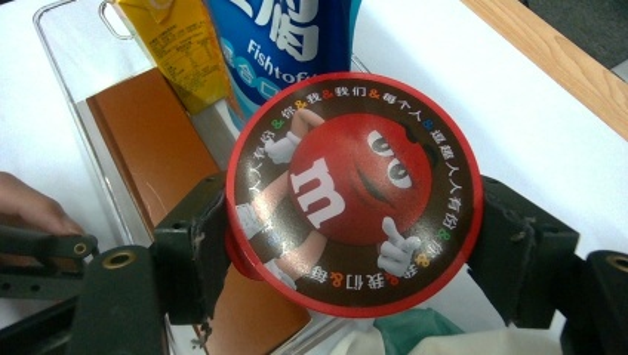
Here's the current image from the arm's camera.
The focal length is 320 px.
Operator: Is the point at (258, 86) further back in the scene than the yellow juice carton at pixel (174, 45)? Reply YES or NO.
Robot: NO
Operator: in the picture how much farther away the brown chocolate box at pixel (159, 148) is than the blue fish tofu pouch at pixel (285, 45)
No need to be exact. Use a full sentence.
Robot: With the blue fish tofu pouch at pixel (285, 45) set to zero depth, the brown chocolate box at pixel (159, 148) sits at 7 cm.
Operator: What is the distance between the camera and the point at (261, 264)? No need to be exact. Use a full sentence.
Robot: The point at (261, 264) is at a depth of 8 cm.
